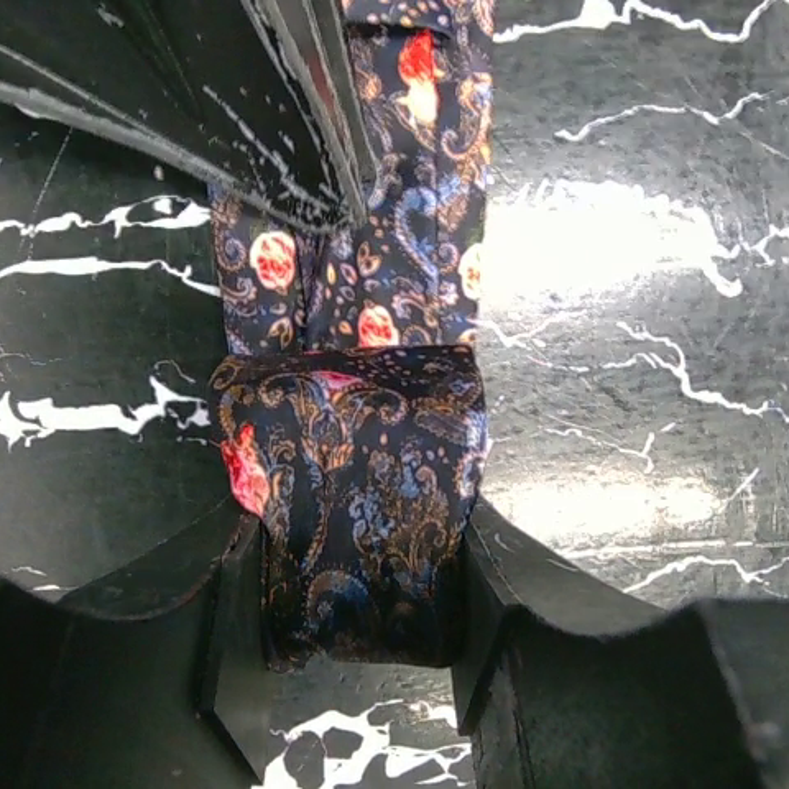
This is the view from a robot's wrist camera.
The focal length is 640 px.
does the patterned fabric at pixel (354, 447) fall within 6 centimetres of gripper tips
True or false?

true

